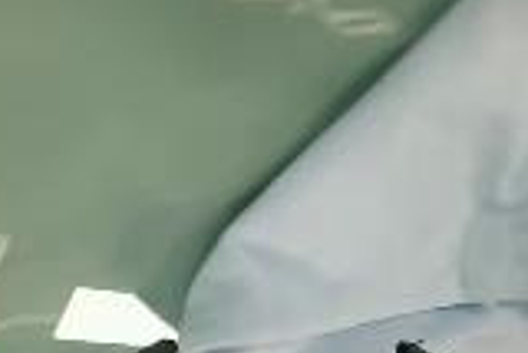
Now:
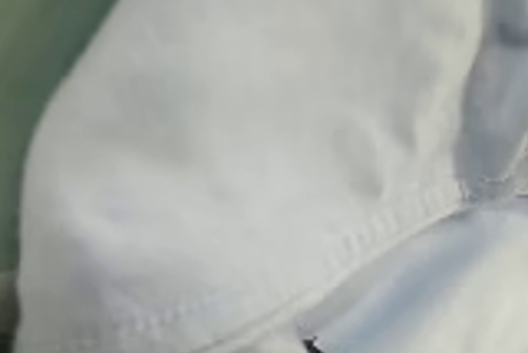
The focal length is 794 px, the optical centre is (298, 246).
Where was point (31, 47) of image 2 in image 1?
[201, 227]
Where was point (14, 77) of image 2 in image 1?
[193, 238]
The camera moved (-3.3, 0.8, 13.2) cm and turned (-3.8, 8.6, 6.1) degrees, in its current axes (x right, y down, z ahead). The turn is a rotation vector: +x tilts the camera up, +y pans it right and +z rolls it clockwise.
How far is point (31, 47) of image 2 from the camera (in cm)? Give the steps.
In image 1: (201, 227)
Lens distortion: small
Corrected for the turn = (201, 227) rotated by (3.8, -8.6, -6.1) degrees = (72, 190)
Parallax in y = 190 - 47 = 143 px
Pixels from centre = 190 - 246 = -56 px
Depth = (focal length * move down - pixels from centre * move ahead) / parallax = (794 * 0.8 - (-56) * 13.2) / 143 = (635.2 - (-739.2)) / 143 = 1374.4 / 143 = 9.6 cm
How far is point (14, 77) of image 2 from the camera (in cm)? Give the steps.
In image 1: (193, 238)
Lens distortion: small
Corrected for the turn = (193, 238) rotated by (3.8, -8.6, -6.1) degrees = (65, 202)
Parallax in y = 202 - 77 = 125 px
Pixels from centre = 202 - 246 = -44 px
Depth = (focal length * move down - pixels from centre * move ahead) / parallax = (794 * 0.8 - (-44) * 13.2) / 125 = (635.2 - (-580.8)) / 125 = 1216 / 125 = 9.7 cm
